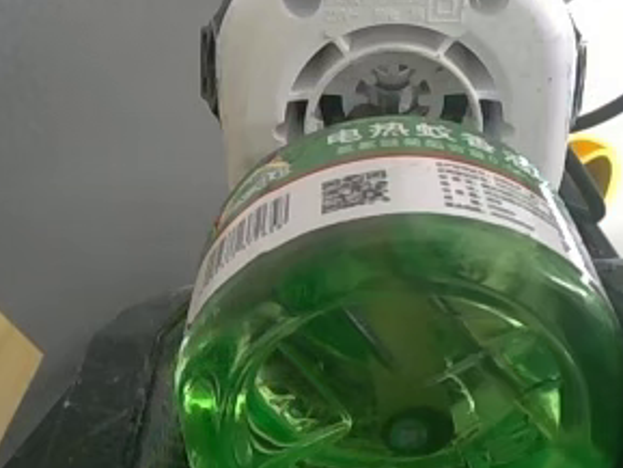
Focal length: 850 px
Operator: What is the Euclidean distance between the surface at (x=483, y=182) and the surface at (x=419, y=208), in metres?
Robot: 0.010 m
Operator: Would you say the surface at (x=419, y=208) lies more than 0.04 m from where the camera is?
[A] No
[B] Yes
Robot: [B] Yes
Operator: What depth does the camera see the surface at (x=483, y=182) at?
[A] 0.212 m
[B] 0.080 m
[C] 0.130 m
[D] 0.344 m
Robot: [B] 0.080 m
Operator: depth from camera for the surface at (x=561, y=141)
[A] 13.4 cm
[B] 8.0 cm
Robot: [A] 13.4 cm
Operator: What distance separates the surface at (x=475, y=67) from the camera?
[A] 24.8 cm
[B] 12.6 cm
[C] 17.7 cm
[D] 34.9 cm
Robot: [B] 12.6 cm
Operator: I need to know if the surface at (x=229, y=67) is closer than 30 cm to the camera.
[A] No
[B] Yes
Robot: [B] Yes
